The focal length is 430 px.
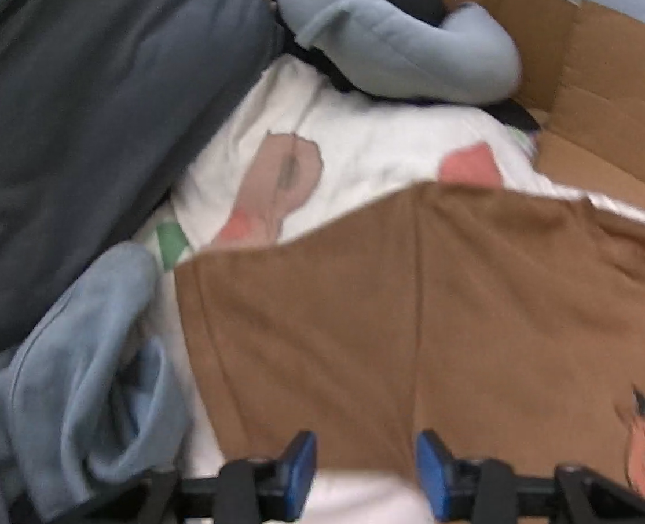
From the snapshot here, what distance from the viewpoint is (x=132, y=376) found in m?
0.247

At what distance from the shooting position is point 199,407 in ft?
0.845

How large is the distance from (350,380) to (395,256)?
0.102 metres

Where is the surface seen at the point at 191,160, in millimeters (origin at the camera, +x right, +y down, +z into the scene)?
(-126, -100, 390)

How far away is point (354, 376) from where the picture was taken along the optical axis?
26.4 cm

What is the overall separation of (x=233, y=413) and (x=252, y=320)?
7.1 cm

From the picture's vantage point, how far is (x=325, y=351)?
277mm

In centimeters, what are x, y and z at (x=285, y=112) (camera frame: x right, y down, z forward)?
(-3.9, -15.0, 40.7)

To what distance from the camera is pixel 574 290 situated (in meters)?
0.306

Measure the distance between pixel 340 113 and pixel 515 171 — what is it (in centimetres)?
17.6

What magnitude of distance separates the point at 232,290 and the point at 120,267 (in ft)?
0.308

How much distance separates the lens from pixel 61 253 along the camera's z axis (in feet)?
1.027

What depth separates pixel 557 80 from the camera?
0.504m

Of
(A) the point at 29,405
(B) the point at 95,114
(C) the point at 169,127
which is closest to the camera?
(A) the point at 29,405

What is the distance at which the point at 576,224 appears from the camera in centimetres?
35.6

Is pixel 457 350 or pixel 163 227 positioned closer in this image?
pixel 457 350

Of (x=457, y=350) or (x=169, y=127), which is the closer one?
(x=457, y=350)

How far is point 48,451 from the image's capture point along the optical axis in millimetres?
193

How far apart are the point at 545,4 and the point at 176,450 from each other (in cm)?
62.8

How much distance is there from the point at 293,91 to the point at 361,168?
12.8cm

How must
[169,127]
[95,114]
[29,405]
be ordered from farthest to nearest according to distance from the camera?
1. [169,127]
2. [95,114]
3. [29,405]

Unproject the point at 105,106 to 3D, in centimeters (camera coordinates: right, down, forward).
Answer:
(-18.2, -13.6, 31.0)
